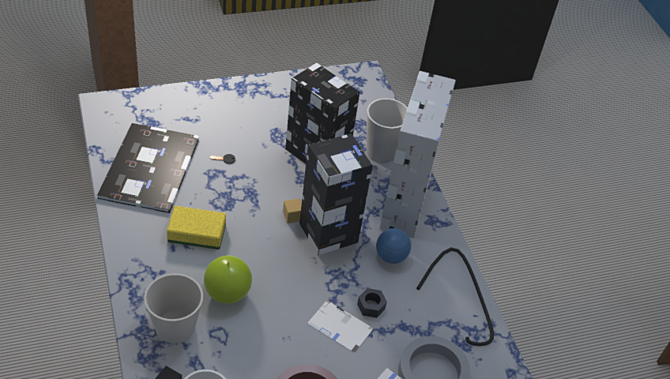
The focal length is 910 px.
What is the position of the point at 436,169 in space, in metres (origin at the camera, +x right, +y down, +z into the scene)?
(0.325, -0.065, 2.906)

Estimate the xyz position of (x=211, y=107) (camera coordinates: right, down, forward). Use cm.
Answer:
(-22.9, -15.1, 167.8)

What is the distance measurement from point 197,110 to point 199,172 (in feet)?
0.512

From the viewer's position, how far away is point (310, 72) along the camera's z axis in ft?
4.971

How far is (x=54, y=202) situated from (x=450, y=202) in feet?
3.904

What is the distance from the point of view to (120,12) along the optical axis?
7.022ft

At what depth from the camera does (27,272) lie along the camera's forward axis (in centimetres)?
248.0

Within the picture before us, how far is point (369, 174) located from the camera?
4.500ft

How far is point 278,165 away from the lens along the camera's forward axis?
159.5 cm

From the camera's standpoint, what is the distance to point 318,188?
1380 millimetres

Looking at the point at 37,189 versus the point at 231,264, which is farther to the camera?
the point at 37,189

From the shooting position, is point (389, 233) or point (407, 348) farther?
point (389, 233)

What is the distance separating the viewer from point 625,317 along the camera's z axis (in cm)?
257.9

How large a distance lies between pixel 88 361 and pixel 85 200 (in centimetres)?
55.0

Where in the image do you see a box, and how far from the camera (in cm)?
[416,152], 137.3 cm

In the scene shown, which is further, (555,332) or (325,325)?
(555,332)

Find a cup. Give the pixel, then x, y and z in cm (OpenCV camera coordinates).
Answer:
(382,135), at (8.1, -9.3, 156.3)

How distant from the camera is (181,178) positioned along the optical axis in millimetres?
1539

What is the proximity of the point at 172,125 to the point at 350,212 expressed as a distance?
1.349 ft
